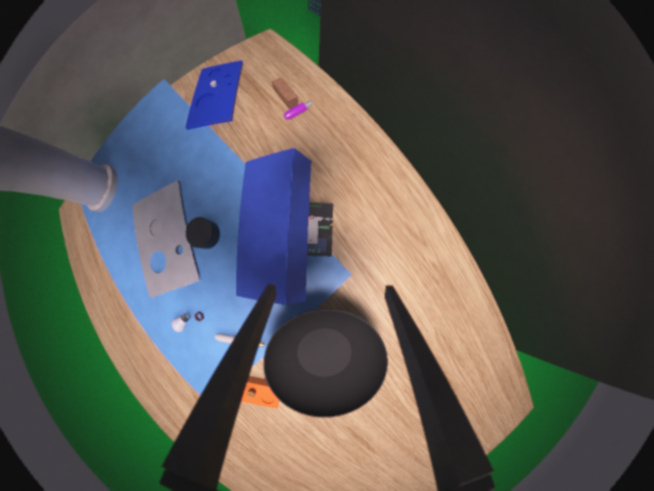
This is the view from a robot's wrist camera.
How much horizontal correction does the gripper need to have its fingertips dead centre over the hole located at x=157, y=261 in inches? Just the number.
9.7
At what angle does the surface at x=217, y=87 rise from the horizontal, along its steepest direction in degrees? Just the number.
5
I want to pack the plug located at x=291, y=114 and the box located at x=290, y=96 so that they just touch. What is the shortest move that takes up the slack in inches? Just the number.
0.2
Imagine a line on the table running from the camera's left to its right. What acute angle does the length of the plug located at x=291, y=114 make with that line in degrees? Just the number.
37
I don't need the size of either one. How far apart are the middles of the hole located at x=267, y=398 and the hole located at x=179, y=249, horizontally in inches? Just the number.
9.5
